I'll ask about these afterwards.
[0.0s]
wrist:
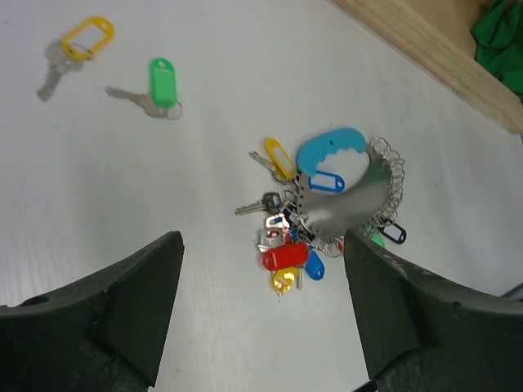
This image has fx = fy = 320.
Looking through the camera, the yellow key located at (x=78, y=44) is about 25.4 centimetres away.
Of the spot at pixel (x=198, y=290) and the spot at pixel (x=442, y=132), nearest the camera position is the spot at pixel (x=198, y=290).
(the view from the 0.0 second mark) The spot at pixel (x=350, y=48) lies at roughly 41.9 centimetres from the camera.
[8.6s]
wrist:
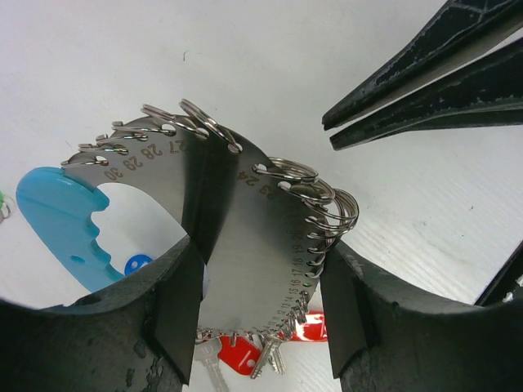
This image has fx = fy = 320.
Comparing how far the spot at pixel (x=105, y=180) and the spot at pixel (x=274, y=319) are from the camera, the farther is the spot at pixel (x=274, y=319).
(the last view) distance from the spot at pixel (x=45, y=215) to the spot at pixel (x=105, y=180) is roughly 3.3 centimetres
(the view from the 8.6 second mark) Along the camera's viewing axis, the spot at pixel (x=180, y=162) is 9.9 centimetres out.
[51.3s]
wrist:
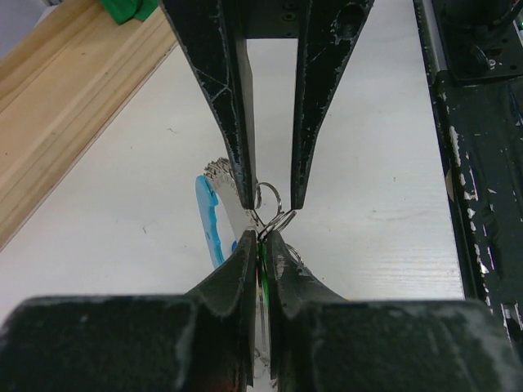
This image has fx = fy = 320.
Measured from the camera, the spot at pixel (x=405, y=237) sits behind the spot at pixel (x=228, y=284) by 19.6 centimetres.
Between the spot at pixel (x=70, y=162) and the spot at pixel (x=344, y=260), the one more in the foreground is the spot at pixel (x=344, y=260).
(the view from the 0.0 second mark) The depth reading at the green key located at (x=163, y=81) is 28.4 centimetres.
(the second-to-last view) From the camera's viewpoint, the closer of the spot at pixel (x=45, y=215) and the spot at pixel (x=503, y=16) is the spot at pixel (x=503, y=16).
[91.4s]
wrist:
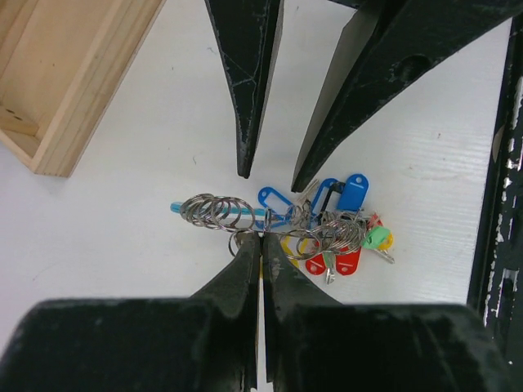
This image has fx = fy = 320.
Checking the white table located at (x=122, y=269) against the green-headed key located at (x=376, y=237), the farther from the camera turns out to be the white table.
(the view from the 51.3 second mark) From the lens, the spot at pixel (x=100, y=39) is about 54.2 centimetres away.
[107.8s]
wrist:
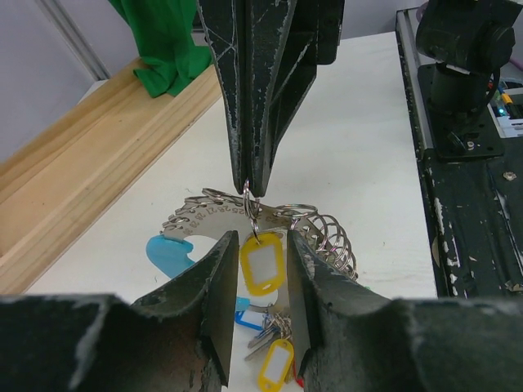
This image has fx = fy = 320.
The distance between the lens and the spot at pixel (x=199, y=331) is 5.7 centimetres.
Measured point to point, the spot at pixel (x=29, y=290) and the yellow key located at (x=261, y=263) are 41.5 centimetres apart.
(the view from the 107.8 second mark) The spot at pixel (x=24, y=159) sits 56.3 centimetres from the camera.
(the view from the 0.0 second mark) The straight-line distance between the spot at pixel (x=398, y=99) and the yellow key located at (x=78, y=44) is 39.7 centimetres.
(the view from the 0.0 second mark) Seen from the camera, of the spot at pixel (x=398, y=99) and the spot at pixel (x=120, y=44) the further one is the spot at pixel (x=398, y=99).
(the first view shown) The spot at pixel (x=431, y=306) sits 6.9 centimetres from the camera.
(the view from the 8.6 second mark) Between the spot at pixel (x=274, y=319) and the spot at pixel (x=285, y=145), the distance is 14.5 centimetres.
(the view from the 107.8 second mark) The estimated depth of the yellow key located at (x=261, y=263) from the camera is 16.1 centimetres.
